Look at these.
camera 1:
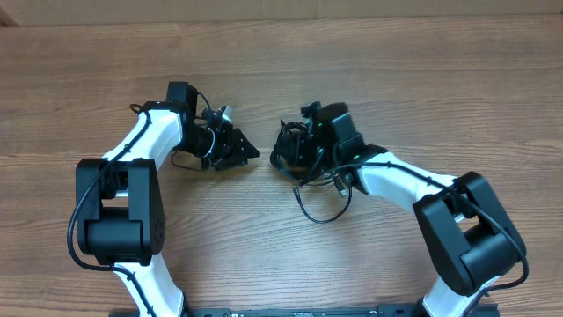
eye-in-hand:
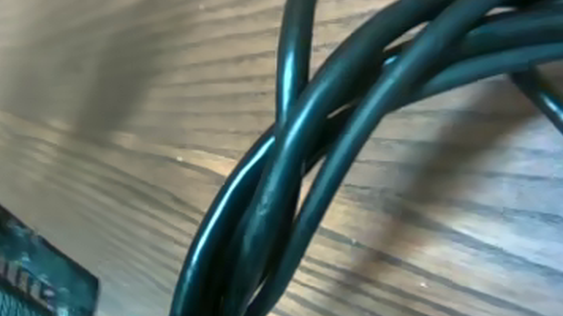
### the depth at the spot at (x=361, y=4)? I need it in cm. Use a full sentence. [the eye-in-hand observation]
Looking through the camera, the spot at (x=361, y=4) is about 15.2 centimeters away.

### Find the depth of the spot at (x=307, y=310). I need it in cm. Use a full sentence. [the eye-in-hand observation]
The estimated depth of the spot at (x=307, y=310) from the camera is 15.7 centimeters.

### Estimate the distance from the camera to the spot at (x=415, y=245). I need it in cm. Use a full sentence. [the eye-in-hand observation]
The spot at (x=415, y=245) has a depth from the camera of 13.9 centimeters.

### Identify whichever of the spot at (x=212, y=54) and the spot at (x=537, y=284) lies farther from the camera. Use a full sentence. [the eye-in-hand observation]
Between the spot at (x=212, y=54) and the spot at (x=537, y=284), the object deeper in the scene is the spot at (x=212, y=54).

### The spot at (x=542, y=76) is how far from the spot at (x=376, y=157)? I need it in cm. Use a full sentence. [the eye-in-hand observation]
The estimated distance from the spot at (x=542, y=76) to the spot at (x=376, y=157) is 4.3 centimeters.

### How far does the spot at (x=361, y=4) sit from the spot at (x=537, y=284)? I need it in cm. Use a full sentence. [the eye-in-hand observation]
The real-world distance between the spot at (x=537, y=284) and the spot at (x=361, y=4) is approximately 8.5 centimeters.

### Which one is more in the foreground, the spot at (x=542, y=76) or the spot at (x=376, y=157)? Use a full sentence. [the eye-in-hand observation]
Between the spot at (x=376, y=157) and the spot at (x=542, y=76), the nearer to the camera turns out to be the spot at (x=542, y=76).

